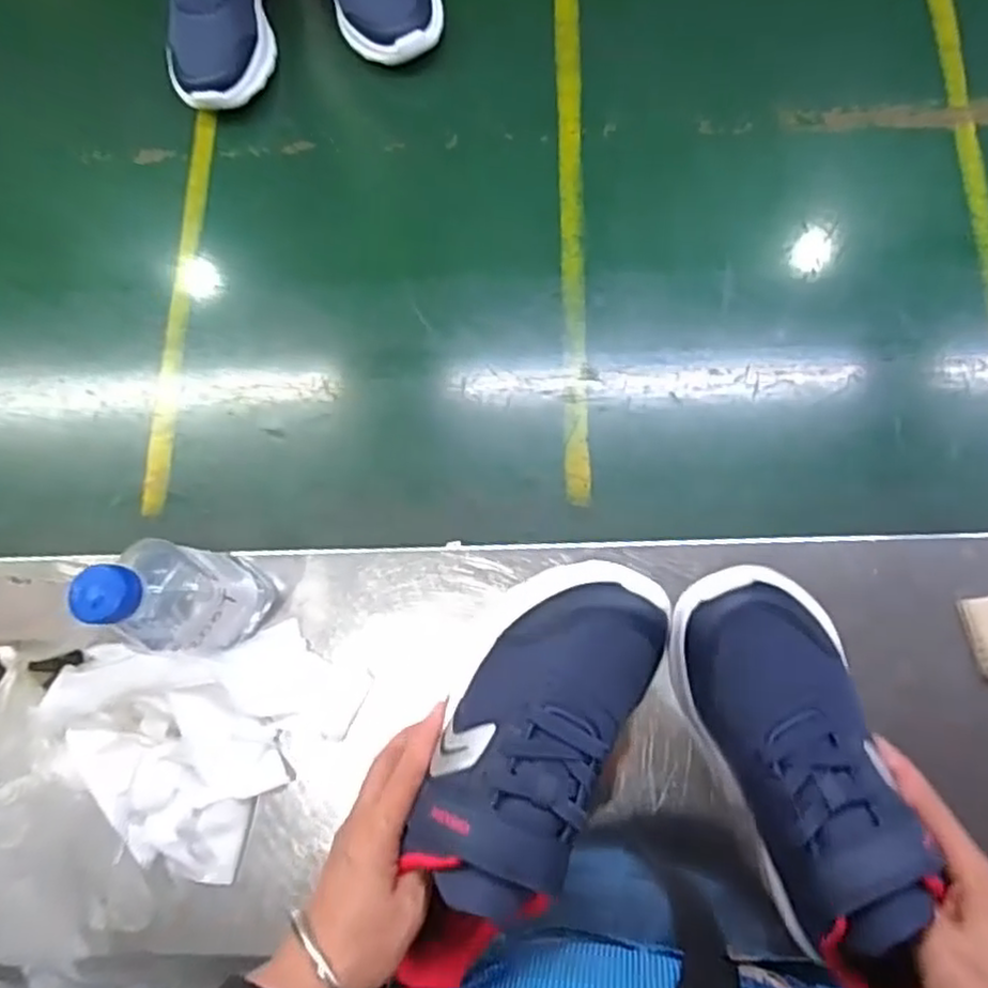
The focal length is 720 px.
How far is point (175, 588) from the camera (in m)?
0.45
